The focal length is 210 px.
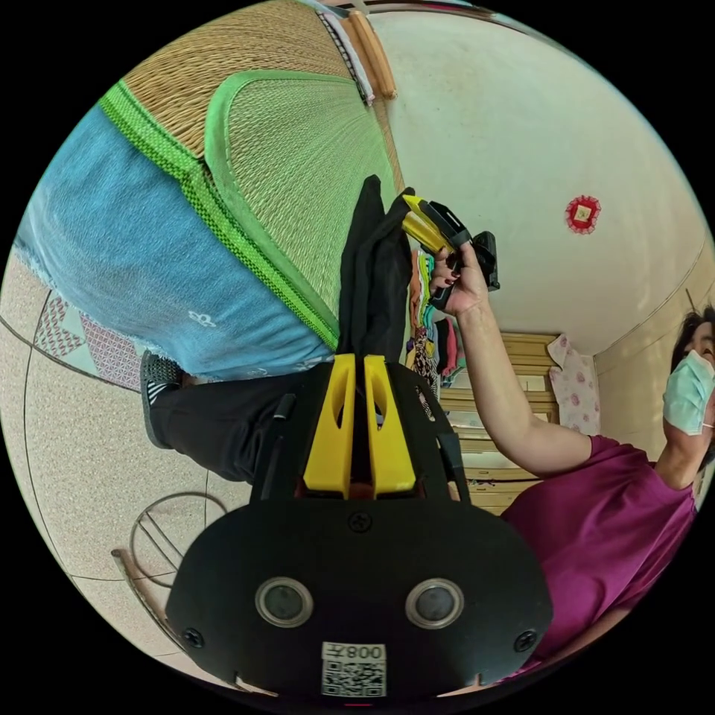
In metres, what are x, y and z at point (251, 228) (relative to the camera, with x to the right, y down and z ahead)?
(-0.071, -0.088, 0.110)

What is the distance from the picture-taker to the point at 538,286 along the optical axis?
1380 millimetres

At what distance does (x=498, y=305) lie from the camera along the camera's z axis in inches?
70.88

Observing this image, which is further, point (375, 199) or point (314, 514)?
point (375, 199)

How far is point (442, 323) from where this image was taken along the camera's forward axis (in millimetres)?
1882

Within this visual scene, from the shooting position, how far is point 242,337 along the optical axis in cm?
18.0

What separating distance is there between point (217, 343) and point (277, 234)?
0.125 m

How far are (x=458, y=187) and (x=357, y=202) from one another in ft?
3.471

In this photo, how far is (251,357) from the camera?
0.248 metres

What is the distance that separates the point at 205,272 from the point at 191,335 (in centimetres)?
10.7

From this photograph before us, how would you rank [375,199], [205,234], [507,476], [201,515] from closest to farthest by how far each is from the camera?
[205,234]
[375,199]
[201,515]
[507,476]

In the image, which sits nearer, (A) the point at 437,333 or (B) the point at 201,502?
(B) the point at 201,502

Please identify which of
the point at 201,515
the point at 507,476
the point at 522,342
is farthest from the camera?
the point at 522,342

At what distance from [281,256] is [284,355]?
13.3 centimetres

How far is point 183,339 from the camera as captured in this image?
0.639 ft

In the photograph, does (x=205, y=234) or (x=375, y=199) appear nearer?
(x=205, y=234)

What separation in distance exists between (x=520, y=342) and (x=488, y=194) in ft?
6.022

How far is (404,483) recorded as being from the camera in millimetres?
61

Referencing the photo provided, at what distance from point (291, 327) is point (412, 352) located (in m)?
1.086

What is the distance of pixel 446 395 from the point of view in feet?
7.144

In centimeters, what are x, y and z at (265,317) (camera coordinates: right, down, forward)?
(-8.3, -4.0, 17.1)

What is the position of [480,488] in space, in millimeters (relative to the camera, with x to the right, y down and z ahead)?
(1229, 1282, 1702)

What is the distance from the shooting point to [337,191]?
238 millimetres
